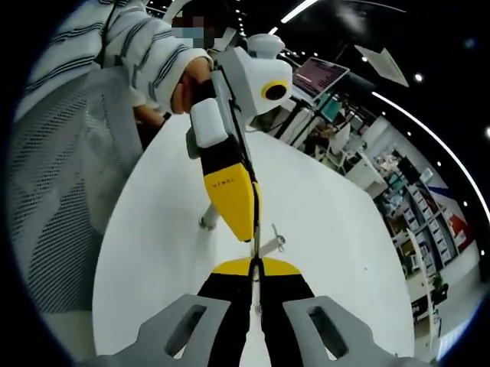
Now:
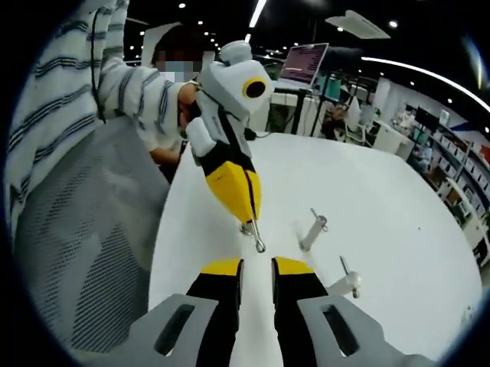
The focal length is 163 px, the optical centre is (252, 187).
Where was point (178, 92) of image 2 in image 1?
[189, 61]
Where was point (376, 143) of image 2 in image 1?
[350, 172]
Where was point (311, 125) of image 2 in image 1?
[297, 133]
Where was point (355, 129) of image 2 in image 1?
[337, 153]
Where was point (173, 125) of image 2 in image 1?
[167, 94]
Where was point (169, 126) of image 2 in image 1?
[162, 94]
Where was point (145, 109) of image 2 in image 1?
[146, 65]
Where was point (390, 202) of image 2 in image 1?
[348, 236]
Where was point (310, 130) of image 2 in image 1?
[293, 138]
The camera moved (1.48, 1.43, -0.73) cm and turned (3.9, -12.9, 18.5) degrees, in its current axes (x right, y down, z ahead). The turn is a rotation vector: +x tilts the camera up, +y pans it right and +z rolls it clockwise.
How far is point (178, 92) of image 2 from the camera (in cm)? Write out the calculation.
In image 1: (189, 61)
Lens distortion: too large to triangulate
Estimated depth ~ 17.1 cm
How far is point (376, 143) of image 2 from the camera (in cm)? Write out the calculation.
In image 1: (350, 172)
Lens distortion: too large to triangulate
Estimated depth ~ 250.0 cm
